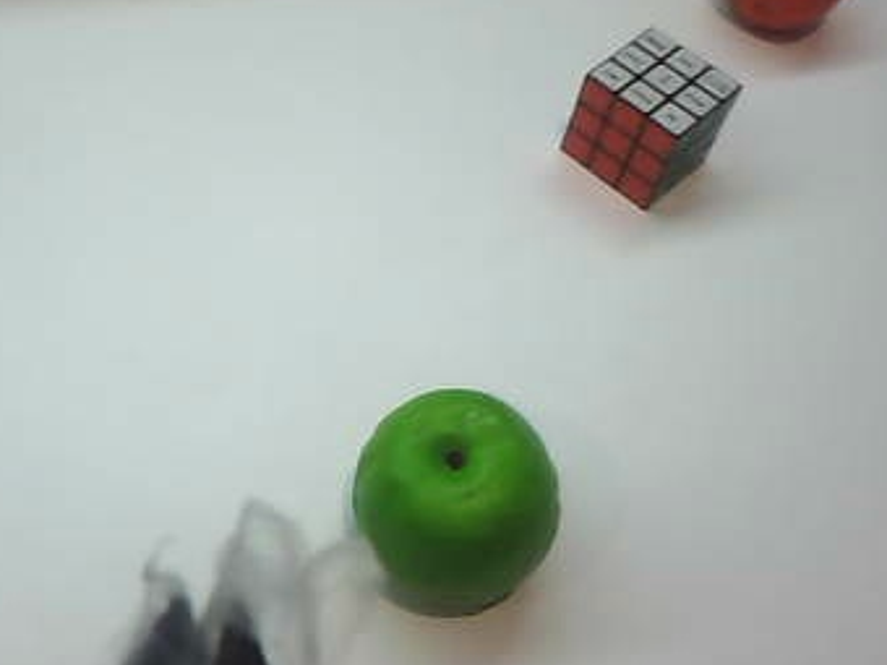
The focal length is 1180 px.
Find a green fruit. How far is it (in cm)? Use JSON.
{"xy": [452, 502], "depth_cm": 43.2}
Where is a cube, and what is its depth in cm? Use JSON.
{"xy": [653, 113], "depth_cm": 58.0}
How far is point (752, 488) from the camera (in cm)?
51.7
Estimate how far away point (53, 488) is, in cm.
49.2
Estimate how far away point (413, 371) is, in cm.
54.3
